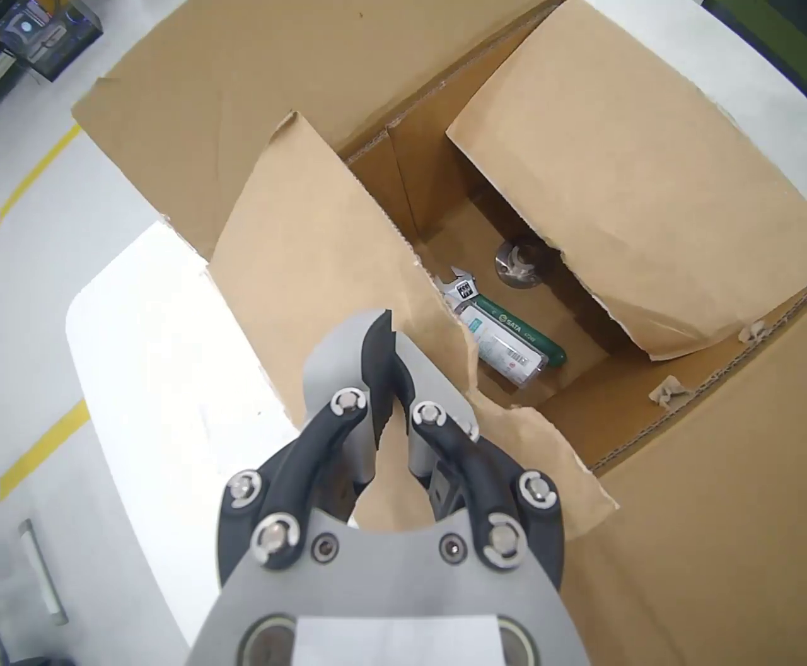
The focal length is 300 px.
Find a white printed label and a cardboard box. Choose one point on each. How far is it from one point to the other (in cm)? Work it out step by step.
White printed label: pixel (502, 350), depth ≈ 27.6 cm
Cardboard box: pixel (587, 132), depth ≈ 18.1 cm
Gap in the image plane ≈ 14.3 cm
Depth gap = 27.6 − 18.1 = 9.5 cm
Distance = √(gap in the image plane² + depth gap²) = √(14.3² + 9.5²) = 17.2 cm
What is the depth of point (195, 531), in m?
0.353
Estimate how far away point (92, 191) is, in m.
1.340
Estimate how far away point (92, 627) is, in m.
1.036
